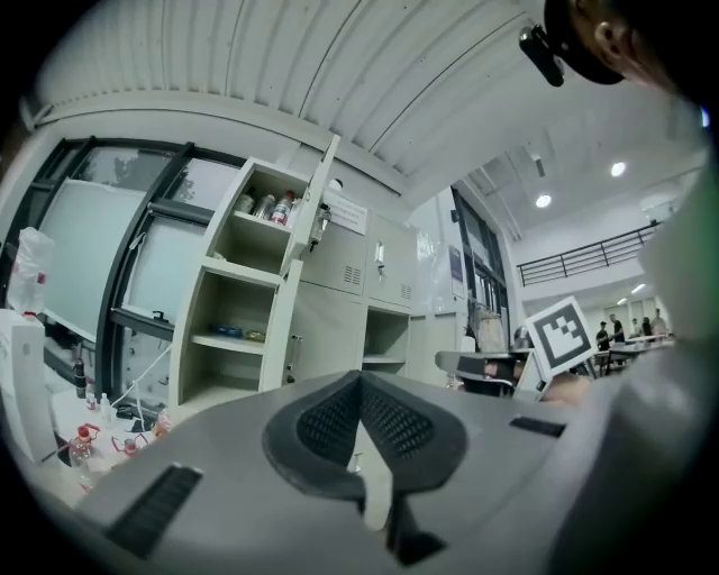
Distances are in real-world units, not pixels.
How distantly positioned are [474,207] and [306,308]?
517.9cm

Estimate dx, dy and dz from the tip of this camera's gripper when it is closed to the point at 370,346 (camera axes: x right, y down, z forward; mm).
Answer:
(69, 329, 972)

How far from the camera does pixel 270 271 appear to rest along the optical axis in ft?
2.825

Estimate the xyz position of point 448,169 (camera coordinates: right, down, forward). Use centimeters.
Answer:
(78.4, -103.8, 119.7)

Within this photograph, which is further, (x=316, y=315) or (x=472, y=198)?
(x=472, y=198)

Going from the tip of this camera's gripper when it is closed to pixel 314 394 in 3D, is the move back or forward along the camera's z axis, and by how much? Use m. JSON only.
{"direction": "back", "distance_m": 0.036}

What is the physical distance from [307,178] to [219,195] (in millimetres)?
1072

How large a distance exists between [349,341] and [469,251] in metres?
3.268

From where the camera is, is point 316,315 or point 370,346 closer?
point 316,315

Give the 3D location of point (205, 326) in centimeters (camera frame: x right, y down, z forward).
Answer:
(-60.1, 14.9, 52.7)

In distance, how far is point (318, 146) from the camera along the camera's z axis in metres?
1.203

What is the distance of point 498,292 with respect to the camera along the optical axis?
11.829 feet

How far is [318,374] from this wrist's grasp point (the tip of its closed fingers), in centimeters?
48.4

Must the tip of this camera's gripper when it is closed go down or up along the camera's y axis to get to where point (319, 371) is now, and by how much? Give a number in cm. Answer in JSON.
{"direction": "down", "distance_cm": 21.8}

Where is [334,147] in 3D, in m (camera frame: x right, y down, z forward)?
(-0.071, -0.415, 0.415)

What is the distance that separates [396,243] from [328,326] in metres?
0.524

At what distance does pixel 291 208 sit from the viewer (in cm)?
68.9

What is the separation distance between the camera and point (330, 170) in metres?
1.294

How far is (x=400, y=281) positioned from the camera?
30.96 inches

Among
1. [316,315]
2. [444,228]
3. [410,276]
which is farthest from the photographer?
[444,228]

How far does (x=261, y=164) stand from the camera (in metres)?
0.537

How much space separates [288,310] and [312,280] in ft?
0.984

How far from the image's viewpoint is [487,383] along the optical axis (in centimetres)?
16.3

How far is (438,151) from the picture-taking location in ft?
4.118

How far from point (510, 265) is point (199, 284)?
245.62 inches

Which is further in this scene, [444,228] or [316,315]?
[444,228]

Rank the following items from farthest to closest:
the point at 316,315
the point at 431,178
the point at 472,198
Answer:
1. the point at 472,198
2. the point at 431,178
3. the point at 316,315
